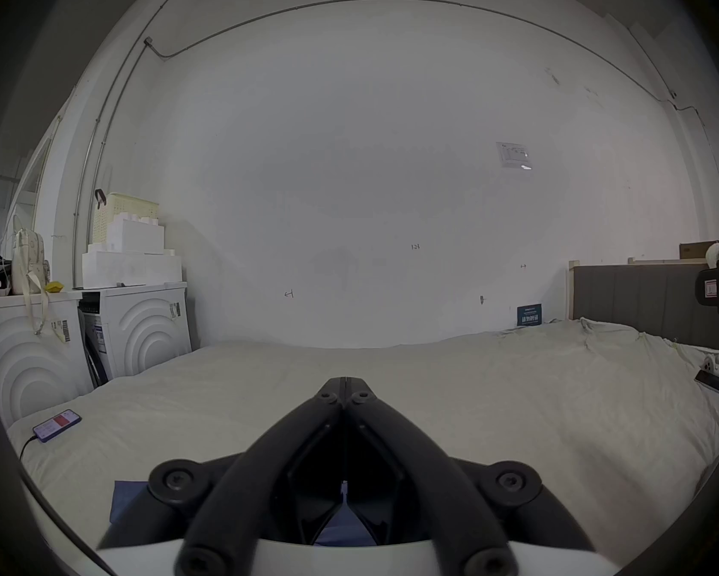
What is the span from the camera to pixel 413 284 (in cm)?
116.8

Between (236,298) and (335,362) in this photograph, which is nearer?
(335,362)

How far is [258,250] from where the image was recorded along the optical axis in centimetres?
120.0

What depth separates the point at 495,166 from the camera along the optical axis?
110.1cm

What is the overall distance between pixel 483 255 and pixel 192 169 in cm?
180.4

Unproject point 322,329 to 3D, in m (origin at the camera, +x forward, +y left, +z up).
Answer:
(1.205, 0.184, -0.212)

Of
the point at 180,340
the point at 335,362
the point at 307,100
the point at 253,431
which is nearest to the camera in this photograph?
the point at 253,431

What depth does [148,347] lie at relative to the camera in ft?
2.639

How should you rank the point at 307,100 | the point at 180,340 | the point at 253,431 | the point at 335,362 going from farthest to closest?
the point at 307,100 > the point at 180,340 > the point at 335,362 > the point at 253,431

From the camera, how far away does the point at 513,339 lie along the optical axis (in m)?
0.944

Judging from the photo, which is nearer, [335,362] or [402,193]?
[335,362]

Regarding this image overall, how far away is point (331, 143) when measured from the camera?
113.9 cm

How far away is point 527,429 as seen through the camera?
38.3cm

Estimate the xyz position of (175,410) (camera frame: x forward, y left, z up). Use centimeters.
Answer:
(46.5, 47.7, -33.5)

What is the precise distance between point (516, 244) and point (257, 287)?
4.616ft

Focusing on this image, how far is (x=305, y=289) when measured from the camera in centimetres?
119.9

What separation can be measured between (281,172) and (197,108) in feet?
3.258

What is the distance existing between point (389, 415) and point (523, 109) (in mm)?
1856

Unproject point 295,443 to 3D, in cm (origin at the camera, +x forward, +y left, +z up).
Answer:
(6.3, 1.9, -4.8)

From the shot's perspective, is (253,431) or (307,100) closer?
(253,431)

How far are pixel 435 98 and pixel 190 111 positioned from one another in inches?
66.78

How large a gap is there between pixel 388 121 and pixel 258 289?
3.797 ft

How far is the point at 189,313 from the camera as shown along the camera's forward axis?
1.255 meters
